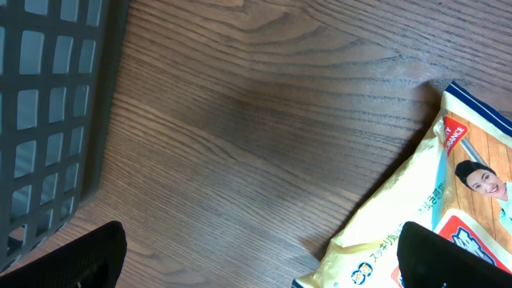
(1) Compute the distance from the fingertips to the packet.
(A) 17.0 centimeters
(B) 1.7 centimeters
(C) 3.6 centimeters
(D) 7.9 centimeters
Solution: (A)
